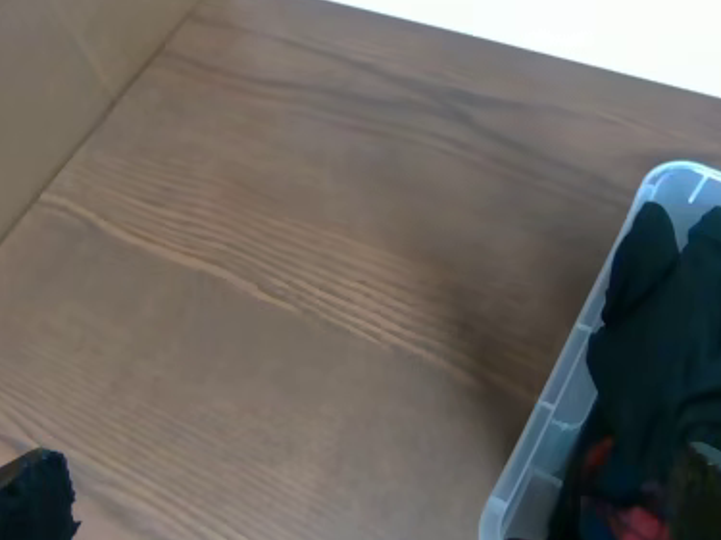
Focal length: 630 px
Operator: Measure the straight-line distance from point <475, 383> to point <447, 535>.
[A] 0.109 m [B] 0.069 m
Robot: A
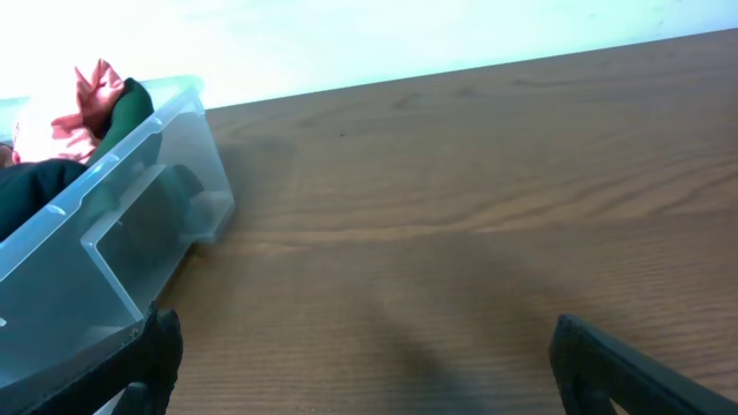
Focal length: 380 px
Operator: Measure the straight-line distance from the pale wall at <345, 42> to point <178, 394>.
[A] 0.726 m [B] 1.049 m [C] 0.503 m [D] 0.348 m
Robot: C
